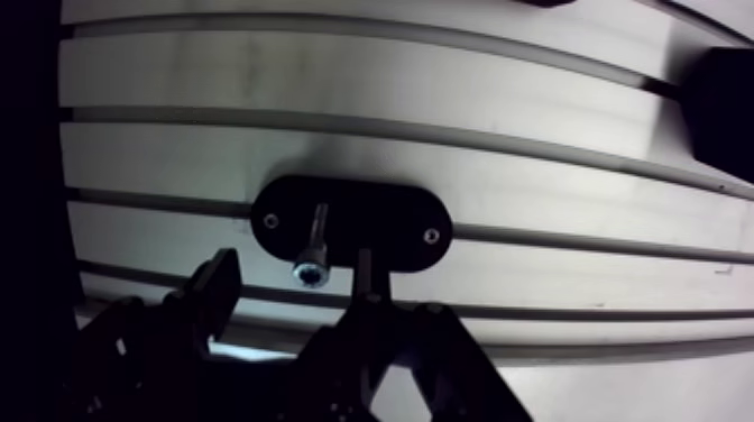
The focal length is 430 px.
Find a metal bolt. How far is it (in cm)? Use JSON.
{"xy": [430, 235], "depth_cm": 21.7}
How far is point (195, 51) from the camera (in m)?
0.19
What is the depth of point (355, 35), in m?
0.19
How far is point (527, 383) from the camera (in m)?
0.26
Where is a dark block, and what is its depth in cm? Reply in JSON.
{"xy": [716, 97], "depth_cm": 18.5}
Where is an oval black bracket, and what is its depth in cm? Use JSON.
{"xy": [388, 219], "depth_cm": 21.5}
